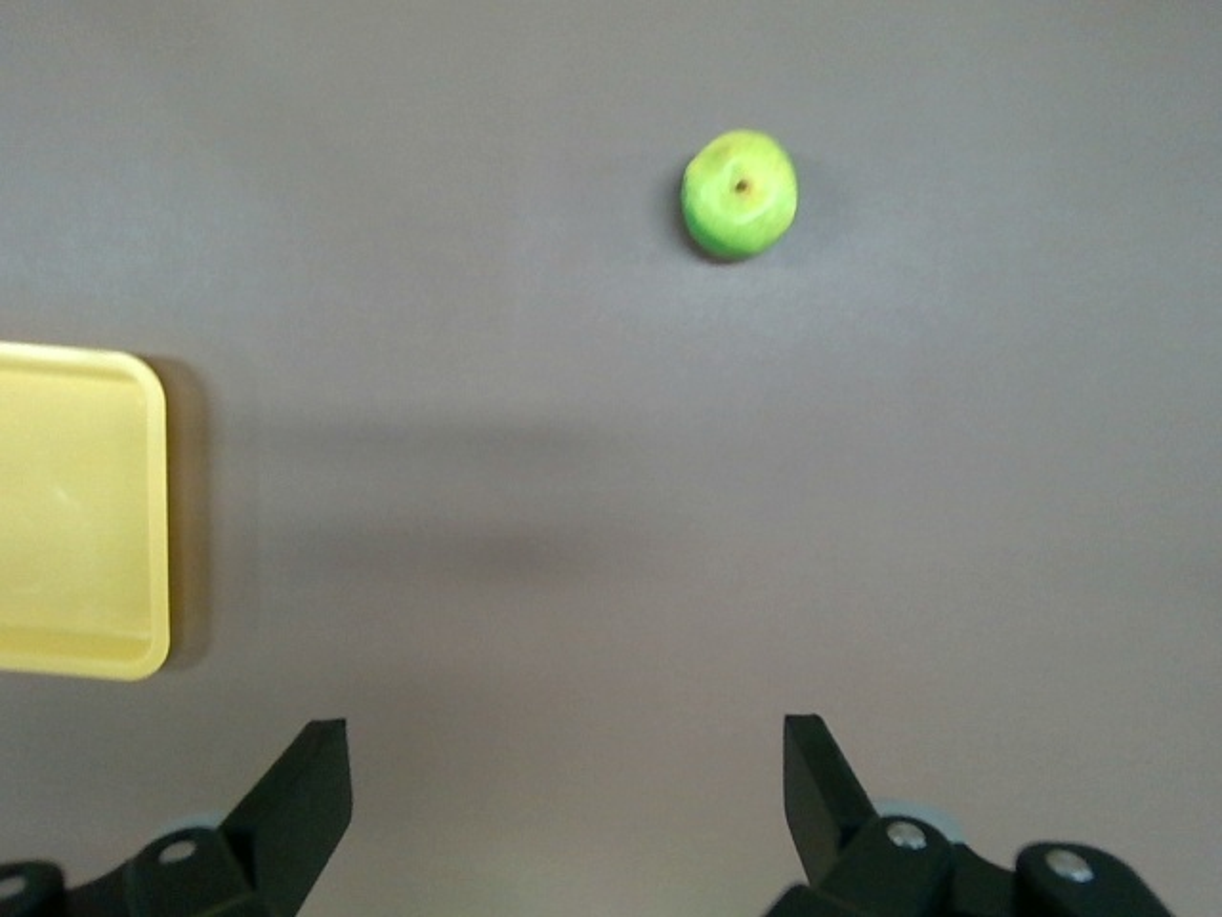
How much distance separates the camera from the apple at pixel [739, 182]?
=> 48.6 centimetres
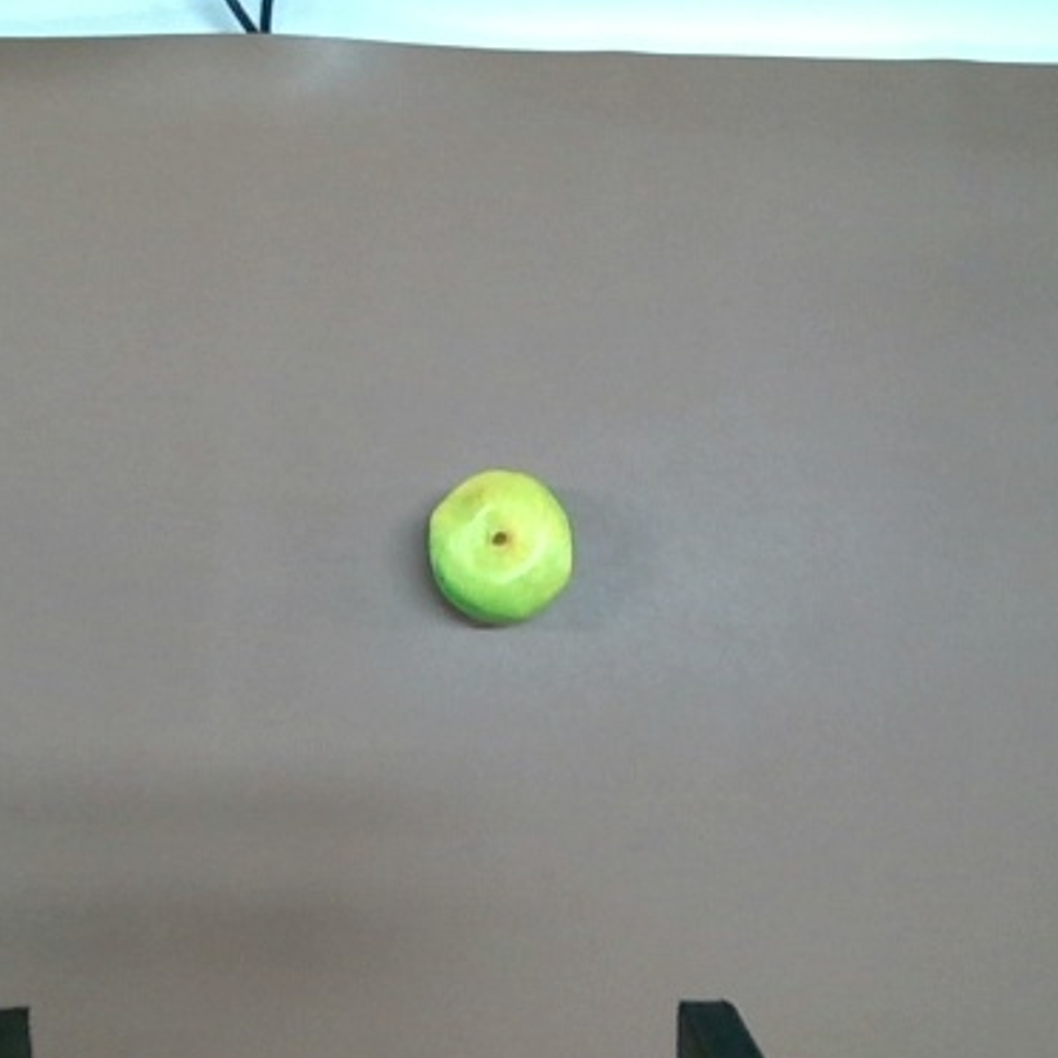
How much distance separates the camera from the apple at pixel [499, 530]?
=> 57.3 centimetres
